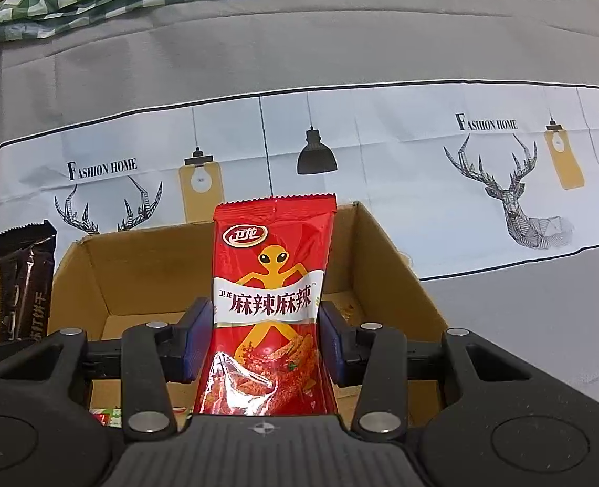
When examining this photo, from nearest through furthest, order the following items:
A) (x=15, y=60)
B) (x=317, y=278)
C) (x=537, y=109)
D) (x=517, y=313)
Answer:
(x=317, y=278) < (x=517, y=313) < (x=15, y=60) < (x=537, y=109)

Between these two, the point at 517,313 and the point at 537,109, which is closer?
the point at 517,313

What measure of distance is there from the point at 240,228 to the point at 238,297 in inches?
1.25

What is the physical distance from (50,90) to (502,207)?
728mm

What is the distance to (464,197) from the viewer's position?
55.6 centimetres

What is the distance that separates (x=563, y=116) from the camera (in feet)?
1.914

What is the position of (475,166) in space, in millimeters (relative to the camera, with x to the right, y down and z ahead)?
(278, -115, 564)

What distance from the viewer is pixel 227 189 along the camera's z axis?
0.552m

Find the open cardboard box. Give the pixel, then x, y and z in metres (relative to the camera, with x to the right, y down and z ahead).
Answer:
(122, 279), at (-0.177, 0.038, 0.366)

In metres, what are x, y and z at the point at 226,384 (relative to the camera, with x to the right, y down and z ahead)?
(-0.025, 0.050, 0.130)

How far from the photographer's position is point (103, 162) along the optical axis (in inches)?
20.79

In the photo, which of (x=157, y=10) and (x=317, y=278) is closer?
(x=317, y=278)

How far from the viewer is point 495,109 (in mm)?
572

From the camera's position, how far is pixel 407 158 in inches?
22.19

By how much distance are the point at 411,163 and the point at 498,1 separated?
37.8 centimetres

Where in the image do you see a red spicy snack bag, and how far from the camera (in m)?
[269,310], 0.145 m

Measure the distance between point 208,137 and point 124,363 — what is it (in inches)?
19.81

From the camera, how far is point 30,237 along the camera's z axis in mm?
145

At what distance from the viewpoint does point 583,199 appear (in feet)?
1.794
